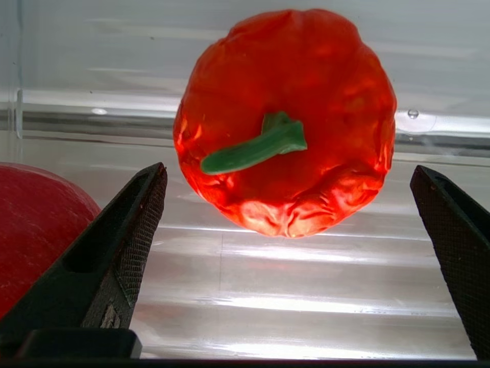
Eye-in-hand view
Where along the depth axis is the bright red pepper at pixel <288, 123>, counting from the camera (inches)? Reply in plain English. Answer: The bright red pepper at pixel <288, 123> appears at a camera distance of 3.7 in.
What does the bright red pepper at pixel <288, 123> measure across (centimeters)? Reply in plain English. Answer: Edge to edge, the bright red pepper at pixel <288, 123> spans 7.4 cm.
